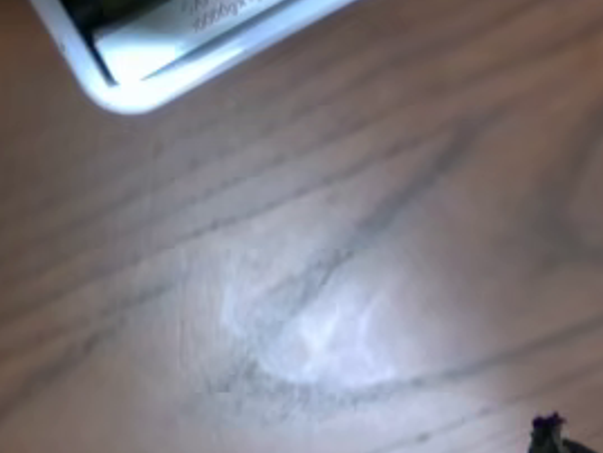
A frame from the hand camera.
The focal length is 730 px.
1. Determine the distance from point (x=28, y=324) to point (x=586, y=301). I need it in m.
0.163
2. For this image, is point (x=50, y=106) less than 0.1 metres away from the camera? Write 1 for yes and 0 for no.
0
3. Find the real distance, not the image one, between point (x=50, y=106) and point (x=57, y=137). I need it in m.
0.008
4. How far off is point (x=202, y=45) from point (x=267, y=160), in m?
0.040
